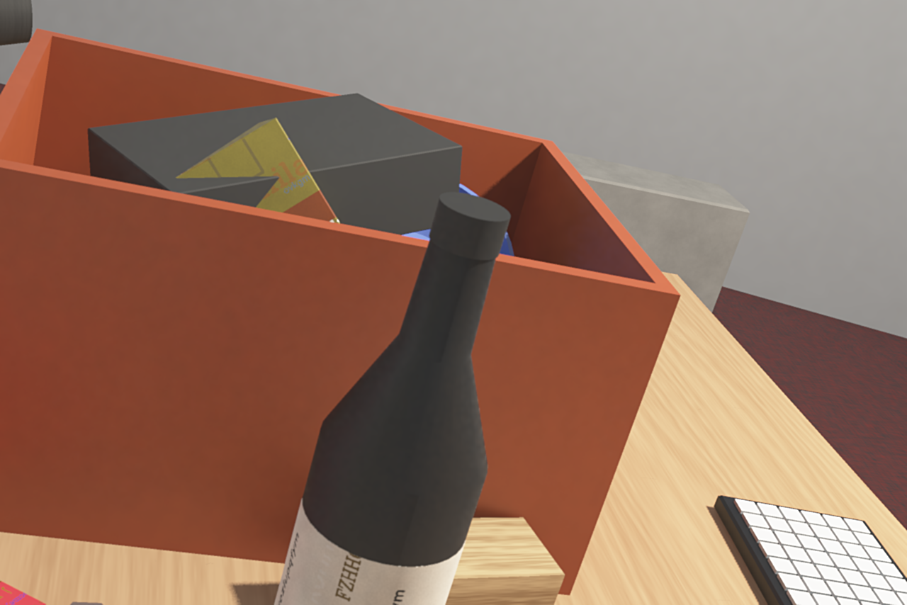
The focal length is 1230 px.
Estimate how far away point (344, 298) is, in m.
0.686
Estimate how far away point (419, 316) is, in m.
0.505
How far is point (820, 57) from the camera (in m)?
3.829
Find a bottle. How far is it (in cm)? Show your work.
Location: (404, 439)
Opposite edges: (347, 392), (482, 428)
Size in pixels = √((482 − 347)² + (428 − 392)²) = 140 px
Physical size ≈ 6.0 cm
Depth = focal length × physical size / size in pixels = 1230 × 6.0 / 140 = 52.7 cm
